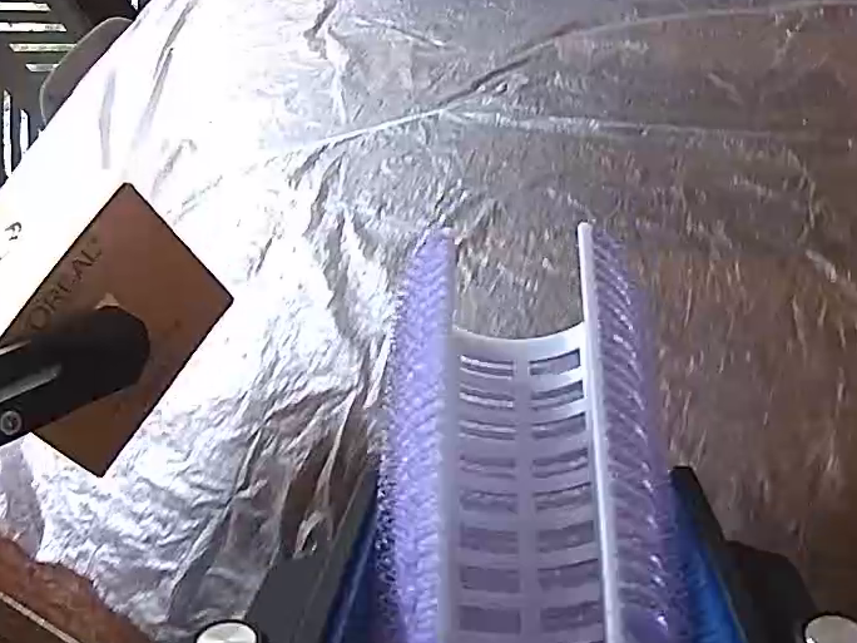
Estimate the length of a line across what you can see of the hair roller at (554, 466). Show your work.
Physical size: about 4.0 cm
Edge pixels: (379, 474), (666, 461)
Size in the image = sqrt((666 - 379)^2 + (474 - 461)^2) = 287 px
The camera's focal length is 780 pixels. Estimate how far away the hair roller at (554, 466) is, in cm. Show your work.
Depth = focal length * physical size / size in the image = 780 * 4.0 / 287 = 10.9 cm
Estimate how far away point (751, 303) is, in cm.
17.9
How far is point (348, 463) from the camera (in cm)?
18.8
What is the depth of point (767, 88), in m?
0.217
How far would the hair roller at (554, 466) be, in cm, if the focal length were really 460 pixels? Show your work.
Depth = focal length * physical size / size in the image = 460 * 4.0 / 287 = 6.4 cm
